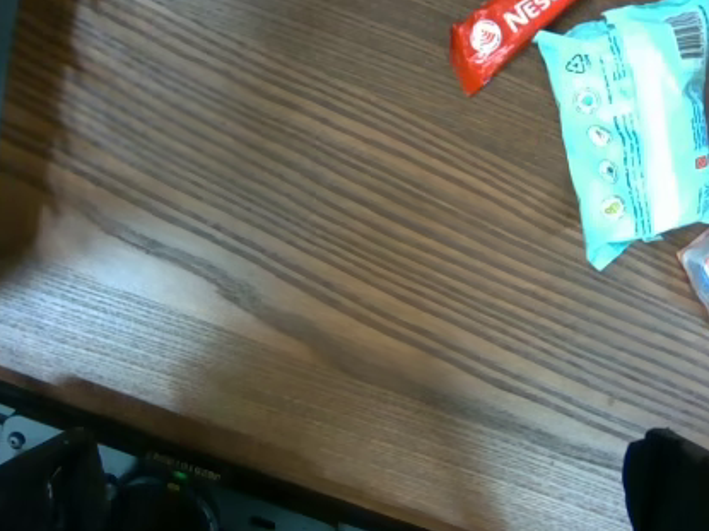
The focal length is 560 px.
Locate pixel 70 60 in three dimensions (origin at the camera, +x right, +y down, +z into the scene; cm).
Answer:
(-14.4, -10.5, 28.5)

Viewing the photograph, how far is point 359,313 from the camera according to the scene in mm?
318

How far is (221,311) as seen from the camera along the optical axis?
0.321 metres

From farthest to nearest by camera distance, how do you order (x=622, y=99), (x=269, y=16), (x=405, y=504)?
(x=405, y=504)
(x=269, y=16)
(x=622, y=99)

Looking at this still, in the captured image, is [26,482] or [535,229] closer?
[26,482]

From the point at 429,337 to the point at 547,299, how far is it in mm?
70

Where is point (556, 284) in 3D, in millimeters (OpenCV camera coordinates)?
(114, 11, 309)

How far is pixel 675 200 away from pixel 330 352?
0.645 feet

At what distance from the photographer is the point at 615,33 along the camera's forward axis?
0.802 ft

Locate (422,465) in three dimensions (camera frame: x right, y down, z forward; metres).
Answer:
(0.043, 0.124, 0.345)

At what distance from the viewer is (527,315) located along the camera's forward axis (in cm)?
31.5

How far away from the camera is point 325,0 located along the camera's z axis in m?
0.273

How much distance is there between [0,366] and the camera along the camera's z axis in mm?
335

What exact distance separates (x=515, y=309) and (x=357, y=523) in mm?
158

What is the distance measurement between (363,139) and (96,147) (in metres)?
0.141

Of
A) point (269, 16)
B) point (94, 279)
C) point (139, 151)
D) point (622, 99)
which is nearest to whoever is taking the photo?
point (622, 99)

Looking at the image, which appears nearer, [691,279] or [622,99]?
[622,99]

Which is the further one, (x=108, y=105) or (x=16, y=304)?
(x=16, y=304)

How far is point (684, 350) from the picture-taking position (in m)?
0.318

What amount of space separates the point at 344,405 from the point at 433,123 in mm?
172

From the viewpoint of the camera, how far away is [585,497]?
1.142ft

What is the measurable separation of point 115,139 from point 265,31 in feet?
0.320

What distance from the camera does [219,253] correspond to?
1.019 ft
